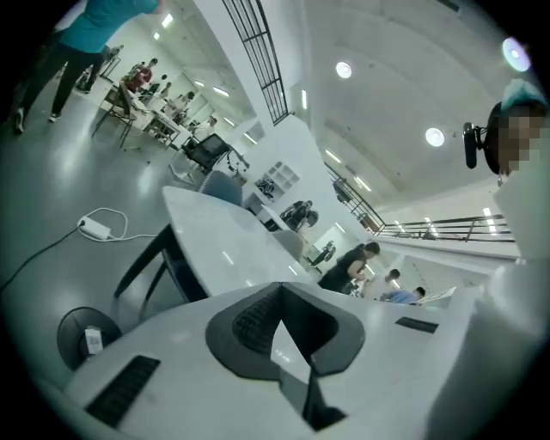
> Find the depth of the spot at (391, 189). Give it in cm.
560 cm
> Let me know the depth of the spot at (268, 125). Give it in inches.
159 in
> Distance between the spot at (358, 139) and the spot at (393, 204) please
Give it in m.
3.85 m
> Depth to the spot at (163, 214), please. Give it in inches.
42 in
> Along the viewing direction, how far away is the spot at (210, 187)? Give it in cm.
47 cm
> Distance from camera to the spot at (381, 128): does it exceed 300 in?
no
